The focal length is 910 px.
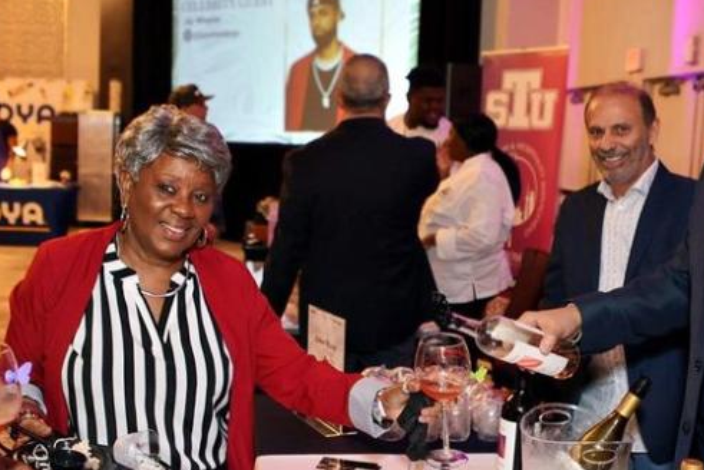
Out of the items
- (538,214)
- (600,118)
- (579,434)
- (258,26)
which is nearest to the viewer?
(579,434)

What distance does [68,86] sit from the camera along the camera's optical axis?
1292 centimetres

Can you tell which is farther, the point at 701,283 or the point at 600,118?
the point at 600,118

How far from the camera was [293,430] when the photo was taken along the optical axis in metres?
2.34

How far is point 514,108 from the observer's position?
719 cm

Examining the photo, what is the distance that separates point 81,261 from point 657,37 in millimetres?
5179

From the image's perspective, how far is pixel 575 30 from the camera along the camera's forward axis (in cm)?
793

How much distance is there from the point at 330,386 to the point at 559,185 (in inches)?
237

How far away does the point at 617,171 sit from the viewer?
2.84 metres

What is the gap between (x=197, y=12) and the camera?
11561 millimetres

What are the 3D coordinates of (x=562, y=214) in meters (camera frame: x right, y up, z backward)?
(0.71, 0.07, -3.10)

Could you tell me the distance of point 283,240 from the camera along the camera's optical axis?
11.0ft

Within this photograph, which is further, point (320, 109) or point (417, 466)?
point (320, 109)

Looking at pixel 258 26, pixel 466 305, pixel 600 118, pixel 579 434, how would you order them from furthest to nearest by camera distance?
pixel 258 26 > pixel 466 305 > pixel 600 118 > pixel 579 434

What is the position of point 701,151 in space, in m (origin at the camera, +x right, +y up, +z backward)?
(2.08, 0.50, -5.51)

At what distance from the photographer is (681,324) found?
7.04ft

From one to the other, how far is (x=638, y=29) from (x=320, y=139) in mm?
3902

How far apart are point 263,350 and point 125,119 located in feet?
37.5

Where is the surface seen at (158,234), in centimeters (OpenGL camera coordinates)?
(-40, 0, -185)

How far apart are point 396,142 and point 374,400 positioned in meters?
1.55

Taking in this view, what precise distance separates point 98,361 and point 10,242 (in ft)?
32.5

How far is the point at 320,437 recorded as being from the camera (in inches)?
88.3
